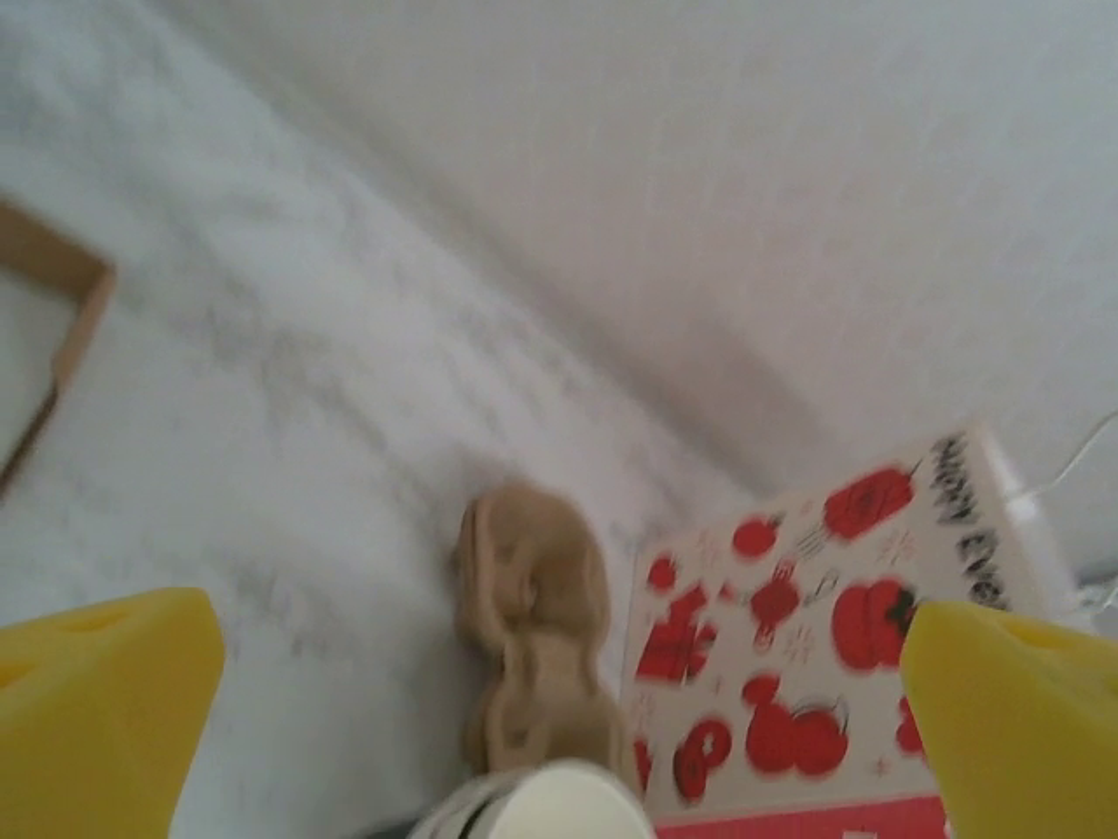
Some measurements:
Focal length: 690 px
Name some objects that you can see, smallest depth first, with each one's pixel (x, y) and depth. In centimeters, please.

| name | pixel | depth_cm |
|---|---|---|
| brown cardboard box | [44, 257] | 29.4 |
| red and white box | [762, 691] | 39.7 |
| brown cardboard cup holder | [533, 596] | 44.0 |

